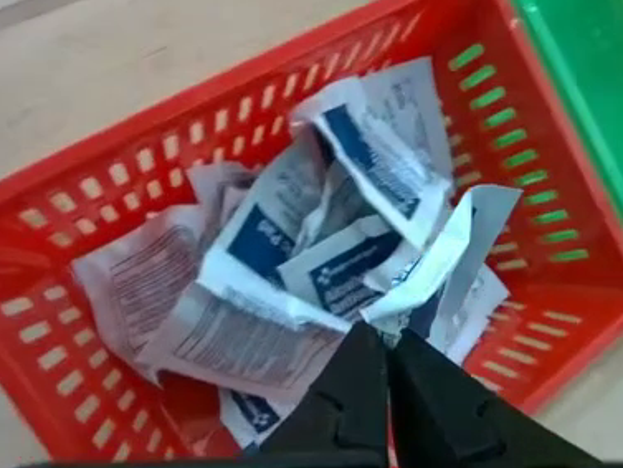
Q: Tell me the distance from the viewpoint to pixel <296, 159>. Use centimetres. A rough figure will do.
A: ~15 centimetres.
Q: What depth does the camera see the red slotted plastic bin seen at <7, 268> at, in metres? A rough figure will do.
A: ~0.12 metres.
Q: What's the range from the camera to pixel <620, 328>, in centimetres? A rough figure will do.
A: ~15 centimetres.
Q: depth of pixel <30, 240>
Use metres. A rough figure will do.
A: ~0.13 metres.
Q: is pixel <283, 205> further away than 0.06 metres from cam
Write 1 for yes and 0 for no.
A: 1
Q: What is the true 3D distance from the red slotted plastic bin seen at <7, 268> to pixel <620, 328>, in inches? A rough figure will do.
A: ~6 inches.
